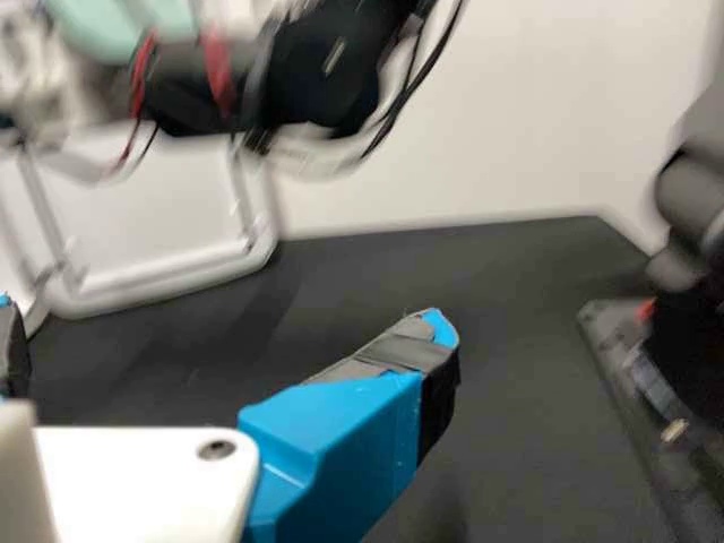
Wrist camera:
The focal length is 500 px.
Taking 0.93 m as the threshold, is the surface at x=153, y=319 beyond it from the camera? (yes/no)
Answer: no
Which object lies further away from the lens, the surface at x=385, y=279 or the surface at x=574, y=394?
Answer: the surface at x=385, y=279
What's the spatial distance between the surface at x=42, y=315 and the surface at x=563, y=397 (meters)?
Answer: approx. 0.544 m
